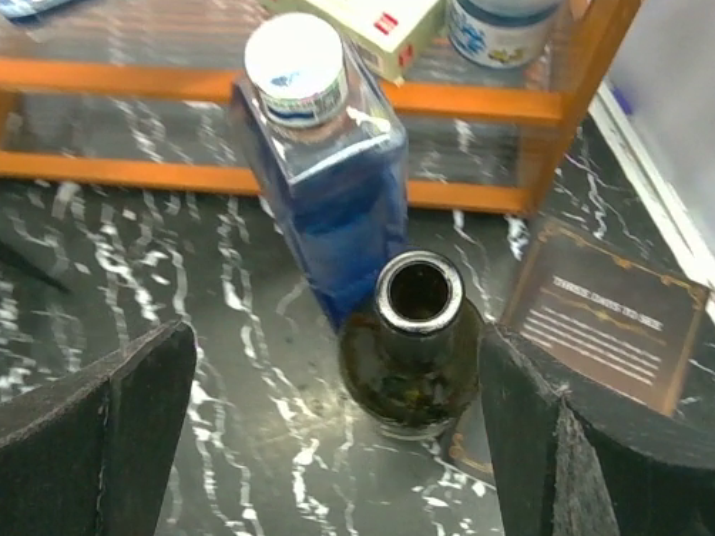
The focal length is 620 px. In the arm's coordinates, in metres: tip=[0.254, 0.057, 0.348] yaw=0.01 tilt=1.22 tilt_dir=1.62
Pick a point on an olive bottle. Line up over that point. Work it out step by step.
Olive bottle: pixel (410, 332)
Spot straight below the gripper: (376, 410)
Gap right in the picture ≈ 0.019 m
Gap up in the picture ≈ 0.012 m
Picture right, in the arm's axes = (cos(yaw), sin(yaw)) = (cos(0.01), sin(0.01)) = (1.000, 0.010)
Picture up, in the arm's axes = (-sin(yaw), cos(yaw)) = (-0.010, 1.000)
Move = gap right · picture right + gap up · picture up = 0.019 · (1.000, 0.010) + 0.012 · (-0.010, 1.000) = (0.019, 0.012) m
Goal = tip + move = (0.254, 0.057) + (0.019, 0.012) = (0.273, 0.069) m
Length of the move = √(0.019² + 0.012²) = 0.022 m
Lined up to begin with (within 0.02 m)? 0.022 ≥ 0.02, so no
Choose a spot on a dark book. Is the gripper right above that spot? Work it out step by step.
Dark book: pixel (600, 307)
Spot straight below the gripper: (376, 410)
Gap right in the picture ≈ 0.162 m
Gap up in the picture ≈ 0.093 m
Picture right, in the arm's axes = (cos(yaw), sin(yaw)) = (cos(0.01), sin(0.01)) = (1.000, 0.010)
Picture up, in the arm's axes = (-sin(yaw), cos(yaw)) = (-0.010, 1.000)
Move = gap right · picture right + gap up · picture up = 0.162 · (1.000, 0.010) + 0.093 · (-0.010, 1.000) = (0.161, 0.095) m
Goal = tip + move = (0.254, 0.057) + (0.161, 0.095) = (0.415, 0.152) m
Length of the move = √(0.161² + 0.095²) = 0.187 m
Lined up (within 0.02 m)? 0.187 ≥ 0.02, so no
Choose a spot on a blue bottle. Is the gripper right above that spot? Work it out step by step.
Blue bottle: pixel (319, 130)
Spot straight below the gripper: (376, 410)
Gap right in the picture ≈ -0.011 m
Gap up in the picture ≈ 0.086 m
Picture right, in the arm's axes = (cos(yaw), sin(yaw)) = (cos(0.01), sin(0.01)) = (1.000, 0.010)
Picture up, in the arm's axes = (-sin(yaw), cos(yaw)) = (-0.010, 1.000)
Move = gap right · picture right + gap up · picture up = -0.011 · (1.000, 0.010) + 0.086 · (-0.010, 1.000) = (-0.012, 0.086) m
Goal = tip + move = (0.254, 0.057) + (-0.012, 0.086) = (0.242, 0.143) m
Length of the move = √((-0.012)² + 0.086²) = 0.087 m
Lined up (within 0.02 m)? 0.087 ≥ 0.02, so no
